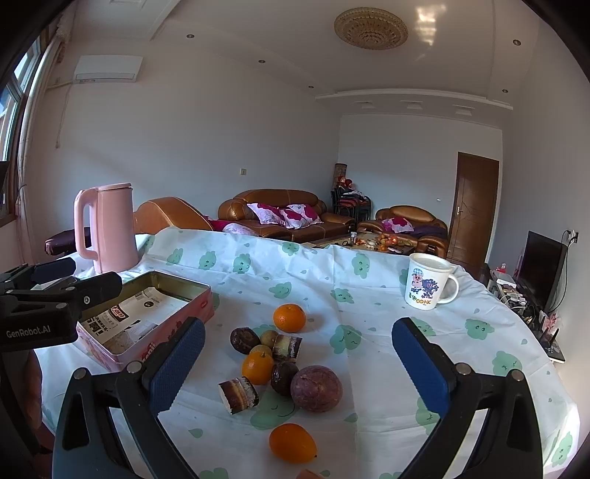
Find the depth of the spot at pixel 408,133.
3.69 meters

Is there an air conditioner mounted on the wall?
Yes, there is.

The oval orange fruit near 292,443 and the spot at pixel 252,96: how much farther off is the second one?
2.57 meters

Estimate the real-world distance between the large purple passion fruit near 316,382 and the oval orange fruit near 292,443.
0.06 meters

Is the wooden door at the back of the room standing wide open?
No, it is closed.

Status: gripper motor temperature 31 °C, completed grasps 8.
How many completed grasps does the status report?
8 grasps

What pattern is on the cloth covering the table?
Green cartoon cloud-like shapes

